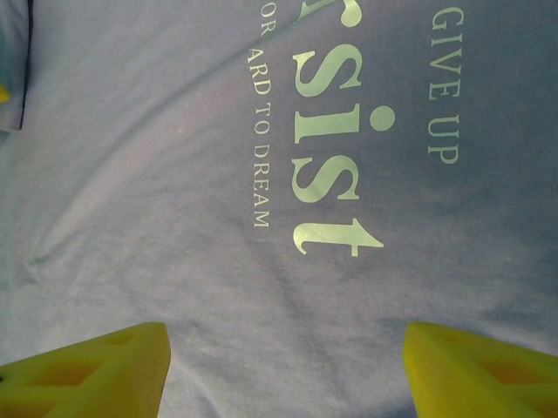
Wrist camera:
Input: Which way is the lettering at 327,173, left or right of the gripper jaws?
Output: Right.
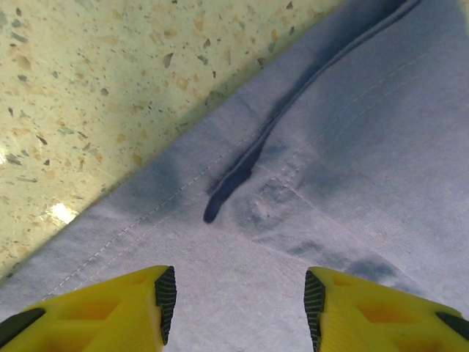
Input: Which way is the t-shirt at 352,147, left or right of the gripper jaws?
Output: Right.
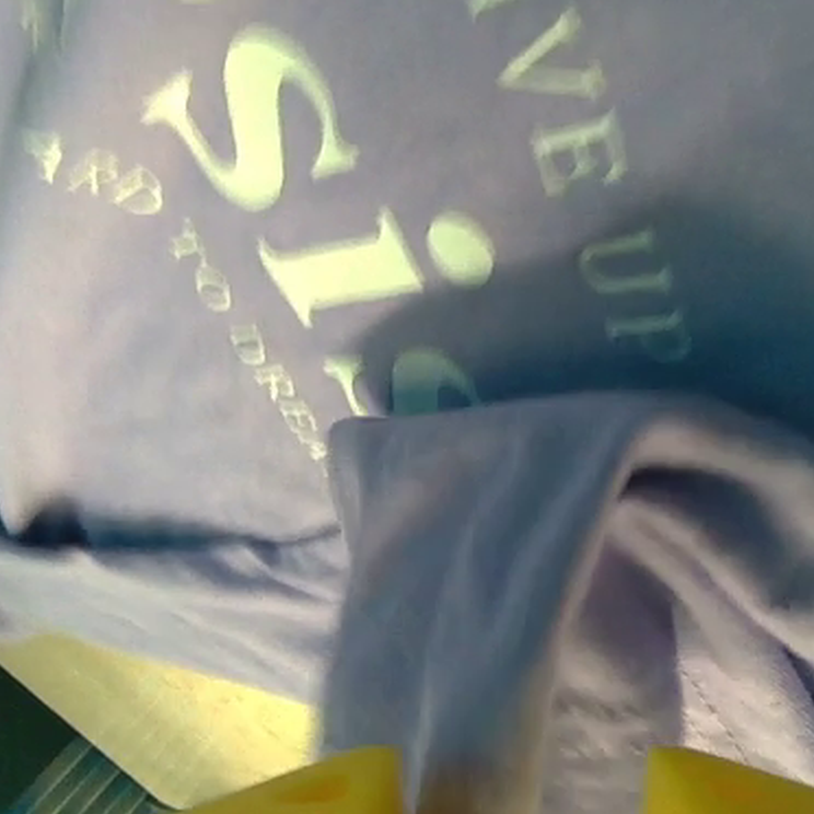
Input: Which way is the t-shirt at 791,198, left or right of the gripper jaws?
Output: Right.
